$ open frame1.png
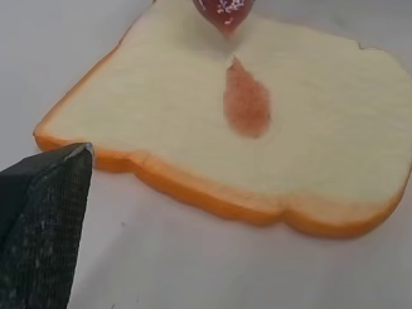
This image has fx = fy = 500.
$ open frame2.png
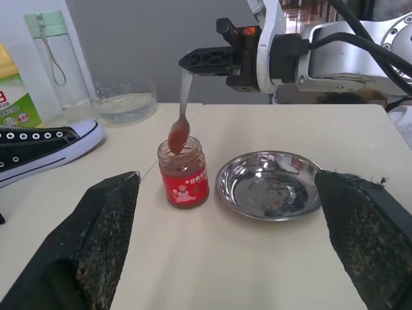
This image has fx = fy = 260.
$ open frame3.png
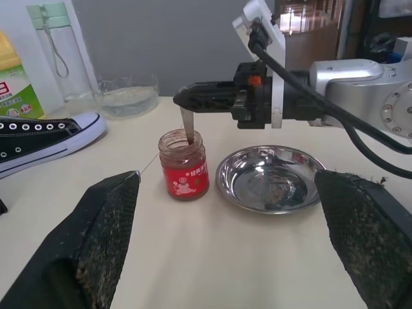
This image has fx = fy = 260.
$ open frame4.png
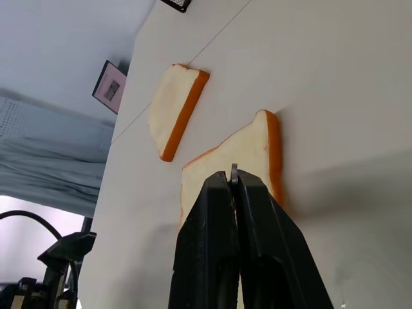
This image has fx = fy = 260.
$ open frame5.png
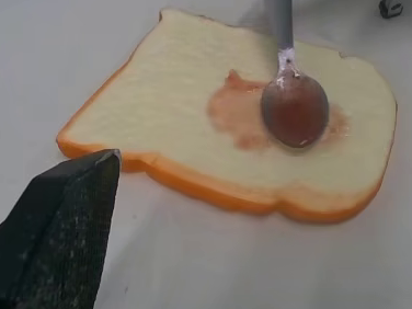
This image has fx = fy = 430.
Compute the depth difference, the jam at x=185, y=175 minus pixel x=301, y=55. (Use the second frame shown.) The jam at x=185, y=175 sits 77 mm further back.
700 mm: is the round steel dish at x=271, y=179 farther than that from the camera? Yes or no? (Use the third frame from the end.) No.
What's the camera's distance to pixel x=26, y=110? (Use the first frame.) Maybe 216 mm.
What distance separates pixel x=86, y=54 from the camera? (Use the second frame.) It's roughly 774 mm from the lens.
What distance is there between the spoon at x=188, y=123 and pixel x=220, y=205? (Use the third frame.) They're about 109 mm apart.
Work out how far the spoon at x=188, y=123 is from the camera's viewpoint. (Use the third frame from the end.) The spoon at x=188, y=123 sits about 293 mm away.
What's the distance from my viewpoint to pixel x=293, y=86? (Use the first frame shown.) It's about 205 mm away.
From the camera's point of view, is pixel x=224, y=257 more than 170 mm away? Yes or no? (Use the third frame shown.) Yes.
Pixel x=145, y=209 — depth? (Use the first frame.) Close to 180 mm.
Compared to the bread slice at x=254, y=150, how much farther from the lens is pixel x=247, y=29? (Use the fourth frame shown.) It's 73 mm deeper.
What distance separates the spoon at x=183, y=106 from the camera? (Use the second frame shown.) That's 277 mm.
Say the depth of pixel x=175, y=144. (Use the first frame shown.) It's 186 mm away.
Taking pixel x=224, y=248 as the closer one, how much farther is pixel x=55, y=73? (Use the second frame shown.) Around 273 mm deeper.
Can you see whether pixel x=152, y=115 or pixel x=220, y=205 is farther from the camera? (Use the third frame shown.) Pixel x=152, y=115 is more distant.
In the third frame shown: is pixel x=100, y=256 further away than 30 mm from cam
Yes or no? Yes.
